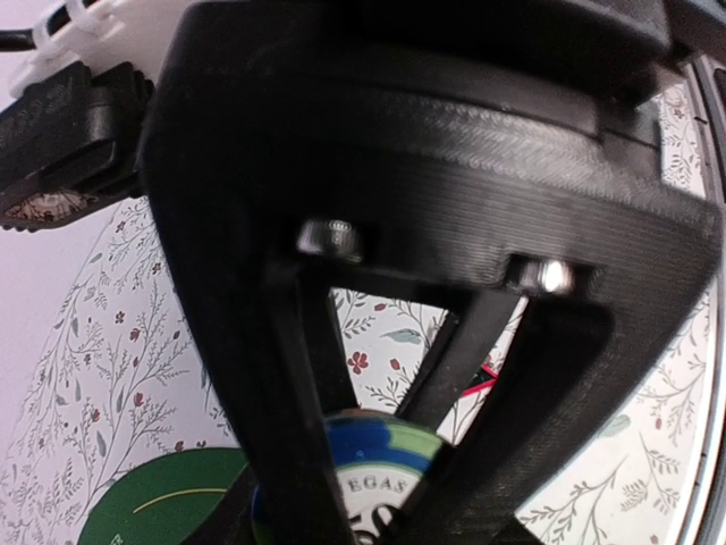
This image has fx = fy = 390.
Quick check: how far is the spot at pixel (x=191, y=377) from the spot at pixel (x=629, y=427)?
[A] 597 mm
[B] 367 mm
[B]
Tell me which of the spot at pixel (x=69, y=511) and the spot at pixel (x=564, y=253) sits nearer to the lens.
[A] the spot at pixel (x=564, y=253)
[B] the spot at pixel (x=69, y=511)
[A]
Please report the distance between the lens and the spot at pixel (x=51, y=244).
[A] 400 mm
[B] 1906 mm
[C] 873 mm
[A]
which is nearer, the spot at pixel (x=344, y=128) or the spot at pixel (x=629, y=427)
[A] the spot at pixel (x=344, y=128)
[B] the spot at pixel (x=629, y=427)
[A]
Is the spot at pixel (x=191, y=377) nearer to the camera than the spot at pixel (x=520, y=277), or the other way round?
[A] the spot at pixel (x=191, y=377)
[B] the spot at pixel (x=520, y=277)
[B]
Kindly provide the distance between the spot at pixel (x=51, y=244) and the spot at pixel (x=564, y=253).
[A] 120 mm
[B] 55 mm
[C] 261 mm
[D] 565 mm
[D]
